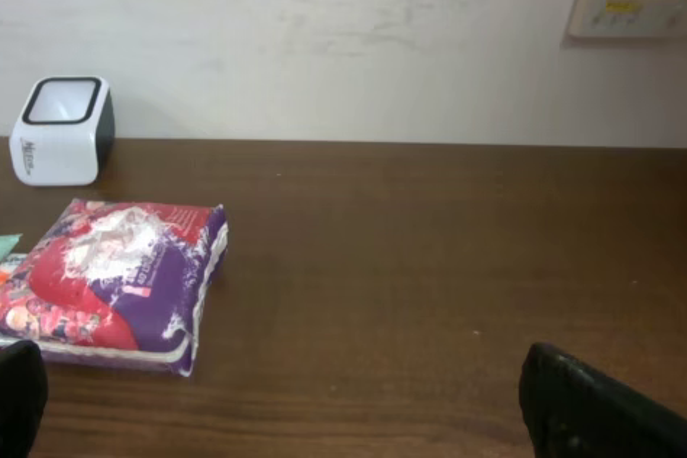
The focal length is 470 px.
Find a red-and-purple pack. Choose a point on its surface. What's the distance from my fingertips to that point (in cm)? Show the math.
Where the fingertips would meet: at (275, 368), depth ≈ 9.5 cm
Red-and-purple pack: at (102, 293), depth ≈ 27.6 cm
Forward = object depth - fingertip depth = 27.6 - 9.5 = 18.1 cm
Right of the fingertips ≈ -10.3 cm
Down from the fingertips ≈ 2.3 cm
Distance = √(forward² + right² + down²) = √(18.1² + (-10.3)² + 2.3²) = 21.0 cm
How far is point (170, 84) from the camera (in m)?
0.59
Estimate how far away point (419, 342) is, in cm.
32.3
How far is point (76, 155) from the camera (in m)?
0.50
